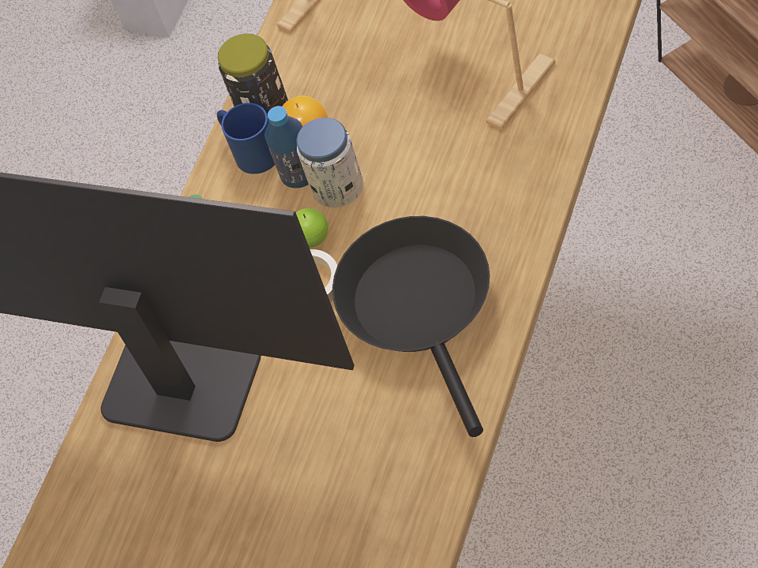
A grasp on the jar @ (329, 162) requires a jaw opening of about 0.08 m.
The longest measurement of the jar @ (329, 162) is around 0.15 m.
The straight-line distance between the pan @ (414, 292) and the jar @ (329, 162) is 0.24 m.
